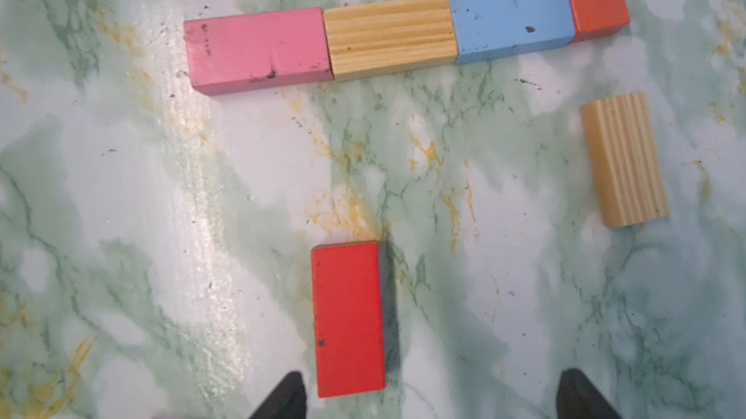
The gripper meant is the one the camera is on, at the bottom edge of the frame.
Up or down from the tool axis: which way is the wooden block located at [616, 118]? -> To aim directly at the wooden block located at [616, 118], the end effector must shift, in its own frame, up.
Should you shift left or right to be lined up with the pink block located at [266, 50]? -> Confirmed: left.
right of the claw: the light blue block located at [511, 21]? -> yes
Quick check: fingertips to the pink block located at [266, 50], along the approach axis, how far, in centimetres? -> 11.8 cm forward.
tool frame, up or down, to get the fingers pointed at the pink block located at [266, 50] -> To aim directly at the pink block located at [266, 50], the end effector must shift, in its own frame, up.
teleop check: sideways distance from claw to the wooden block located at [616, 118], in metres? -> 0.098 m right.
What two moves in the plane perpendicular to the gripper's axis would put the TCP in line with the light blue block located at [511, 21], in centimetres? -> The gripper should go 4.3 cm right and 6.3 cm up.
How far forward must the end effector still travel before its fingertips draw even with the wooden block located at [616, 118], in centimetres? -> Close to 12.9 cm.
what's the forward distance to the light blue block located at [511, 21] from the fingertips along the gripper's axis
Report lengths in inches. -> Close to 5.6 in.
